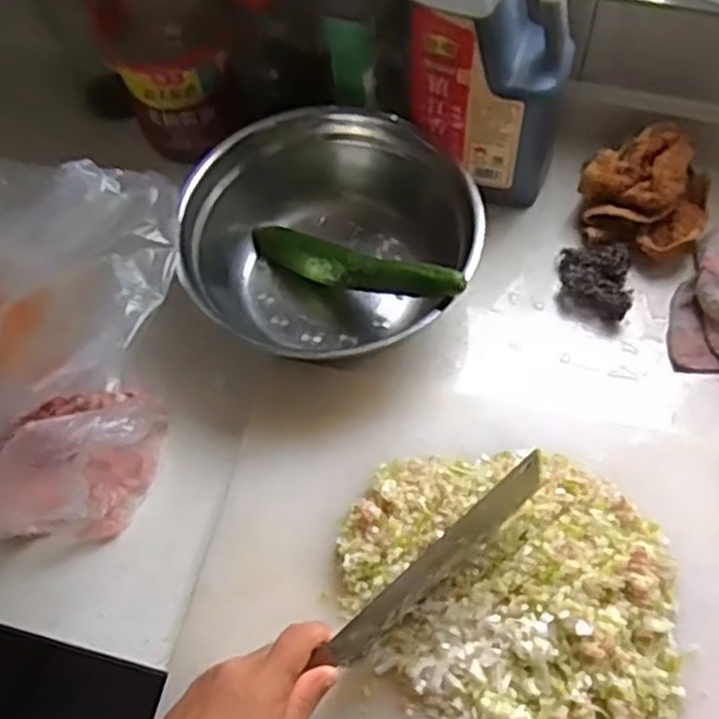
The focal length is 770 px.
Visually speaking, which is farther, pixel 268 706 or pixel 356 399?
pixel 356 399

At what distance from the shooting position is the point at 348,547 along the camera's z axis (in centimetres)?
58.1

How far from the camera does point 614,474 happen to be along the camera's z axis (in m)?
0.629

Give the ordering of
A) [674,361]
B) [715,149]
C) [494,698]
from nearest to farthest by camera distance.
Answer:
[494,698], [674,361], [715,149]

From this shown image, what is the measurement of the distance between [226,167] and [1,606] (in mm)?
424

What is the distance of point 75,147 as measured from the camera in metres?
0.939

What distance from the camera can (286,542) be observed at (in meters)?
0.614

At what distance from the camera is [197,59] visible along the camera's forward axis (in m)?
0.744

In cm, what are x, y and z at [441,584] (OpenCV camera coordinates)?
(6.3, 17.2, 55.8)

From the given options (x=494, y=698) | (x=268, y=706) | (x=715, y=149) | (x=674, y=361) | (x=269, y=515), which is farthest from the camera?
(x=715, y=149)

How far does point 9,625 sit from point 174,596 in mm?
141

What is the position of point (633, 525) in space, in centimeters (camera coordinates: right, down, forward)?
(21.6, 13.2, 58.0)

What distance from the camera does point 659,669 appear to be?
0.525 metres

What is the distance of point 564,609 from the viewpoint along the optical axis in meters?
0.531

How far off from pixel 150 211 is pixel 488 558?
377 mm

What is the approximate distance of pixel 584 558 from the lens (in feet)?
1.842

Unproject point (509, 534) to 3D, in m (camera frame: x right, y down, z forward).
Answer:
(0.117, 0.137, 0.574)

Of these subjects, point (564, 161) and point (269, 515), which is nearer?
point (269, 515)

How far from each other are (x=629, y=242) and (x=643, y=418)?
17.7cm

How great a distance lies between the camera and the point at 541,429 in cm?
65.8

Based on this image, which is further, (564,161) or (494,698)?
(564,161)

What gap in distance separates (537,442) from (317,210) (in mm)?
311

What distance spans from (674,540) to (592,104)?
480 mm
